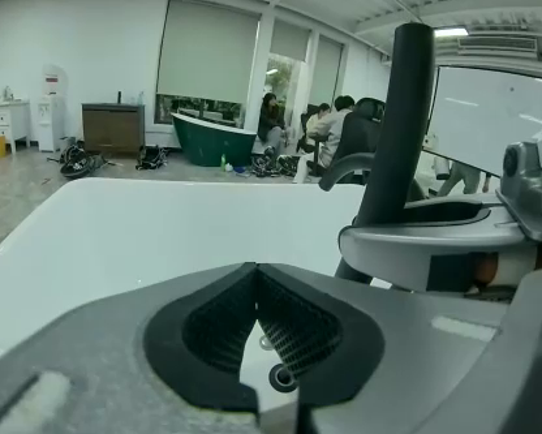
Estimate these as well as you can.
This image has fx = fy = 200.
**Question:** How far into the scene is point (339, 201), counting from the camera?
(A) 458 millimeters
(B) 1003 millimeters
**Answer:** B

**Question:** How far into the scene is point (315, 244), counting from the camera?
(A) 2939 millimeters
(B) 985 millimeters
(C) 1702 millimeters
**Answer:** B

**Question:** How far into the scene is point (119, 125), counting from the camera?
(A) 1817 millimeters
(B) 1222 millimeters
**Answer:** A

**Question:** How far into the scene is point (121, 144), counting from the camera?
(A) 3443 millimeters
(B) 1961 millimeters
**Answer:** B

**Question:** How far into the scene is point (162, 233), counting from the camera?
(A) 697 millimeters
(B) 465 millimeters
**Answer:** A

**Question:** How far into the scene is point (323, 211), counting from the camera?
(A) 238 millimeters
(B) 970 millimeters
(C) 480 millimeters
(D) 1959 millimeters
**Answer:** B

